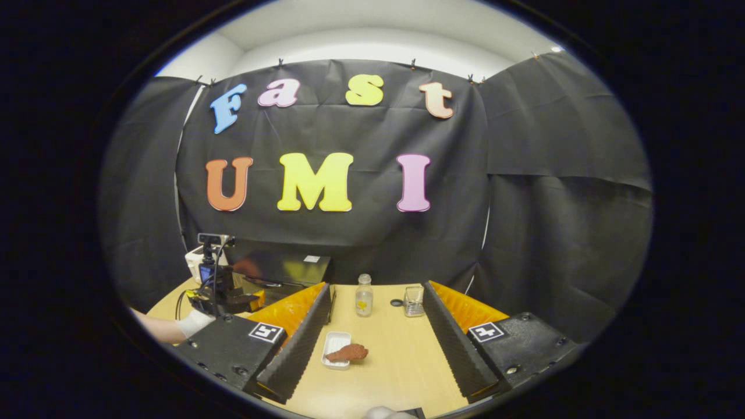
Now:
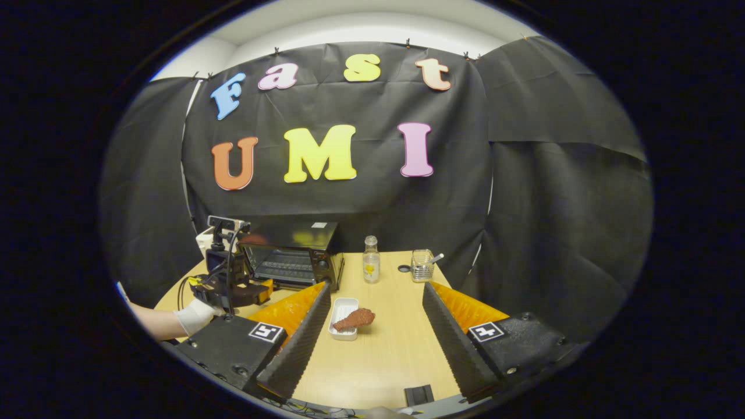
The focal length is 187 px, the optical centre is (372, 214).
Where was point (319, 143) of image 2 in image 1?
[315, 171]
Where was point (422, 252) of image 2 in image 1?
[415, 289]
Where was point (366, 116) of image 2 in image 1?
[365, 144]
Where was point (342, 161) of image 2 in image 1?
[338, 192]
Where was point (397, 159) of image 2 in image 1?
[394, 193]
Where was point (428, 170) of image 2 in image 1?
[425, 205]
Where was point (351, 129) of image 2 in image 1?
[349, 158]
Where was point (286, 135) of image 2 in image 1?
[282, 159]
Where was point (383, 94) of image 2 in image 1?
[384, 121]
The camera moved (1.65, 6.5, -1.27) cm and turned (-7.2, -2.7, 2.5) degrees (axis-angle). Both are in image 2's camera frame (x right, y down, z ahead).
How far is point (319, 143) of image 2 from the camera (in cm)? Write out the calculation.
In image 1: (315, 171)
Lens distortion: too large to triangulate
Estimated depth ≈ 81.1 cm
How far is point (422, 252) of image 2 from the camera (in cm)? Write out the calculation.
In image 1: (415, 289)
Lens distortion: too large to triangulate
Estimated depth ≈ 68.9 cm
